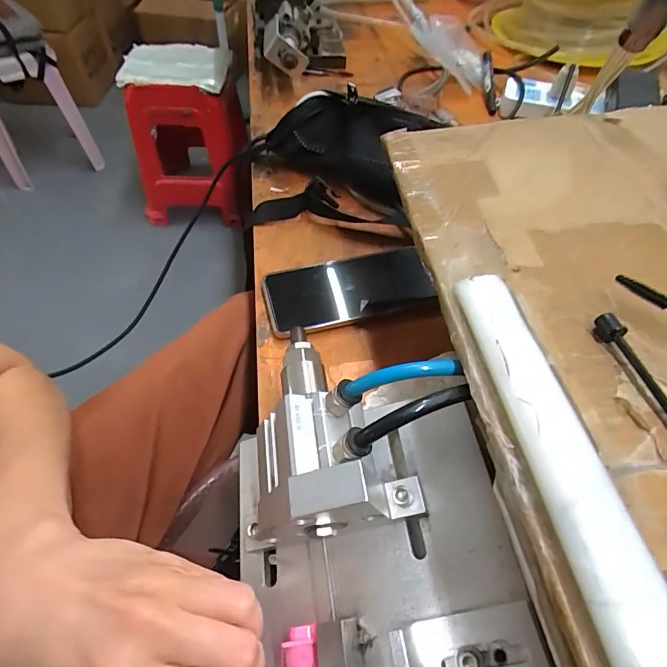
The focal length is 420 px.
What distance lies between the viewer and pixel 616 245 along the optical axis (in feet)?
0.80

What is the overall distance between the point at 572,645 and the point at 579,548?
0.097ft

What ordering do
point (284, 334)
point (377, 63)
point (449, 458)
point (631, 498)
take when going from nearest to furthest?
point (631, 498) → point (449, 458) → point (284, 334) → point (377, 63)

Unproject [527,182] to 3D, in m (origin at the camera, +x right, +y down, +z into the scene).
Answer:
(0.131, -0.102, 0.282)

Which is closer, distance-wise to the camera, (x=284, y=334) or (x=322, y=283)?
(x=284, y=334)

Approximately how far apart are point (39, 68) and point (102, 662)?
2.02m

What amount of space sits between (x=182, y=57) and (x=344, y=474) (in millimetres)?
1620

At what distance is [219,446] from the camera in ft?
1.51

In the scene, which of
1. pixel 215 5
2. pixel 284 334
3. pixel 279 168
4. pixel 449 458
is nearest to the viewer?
pixel 449 458

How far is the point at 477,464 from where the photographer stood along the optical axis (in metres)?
0.24

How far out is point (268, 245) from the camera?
449 mm

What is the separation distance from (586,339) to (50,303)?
2436 millimetres

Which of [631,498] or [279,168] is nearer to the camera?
[631,498]

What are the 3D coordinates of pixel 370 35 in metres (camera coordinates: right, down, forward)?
(0.072, -0.571, 0.804)

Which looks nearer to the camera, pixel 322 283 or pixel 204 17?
pixel 322 283

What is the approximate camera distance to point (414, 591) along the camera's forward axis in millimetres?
223

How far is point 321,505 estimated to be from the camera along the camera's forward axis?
0.635 ft

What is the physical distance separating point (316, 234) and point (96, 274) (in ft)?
6.55

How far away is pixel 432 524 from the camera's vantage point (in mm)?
236

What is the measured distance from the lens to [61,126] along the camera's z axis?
1.92 meters

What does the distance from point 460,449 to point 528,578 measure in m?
0.10

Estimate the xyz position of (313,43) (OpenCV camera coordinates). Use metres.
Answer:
(-0.034, -0.489, 0.706)

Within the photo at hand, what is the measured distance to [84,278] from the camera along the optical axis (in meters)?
2.08
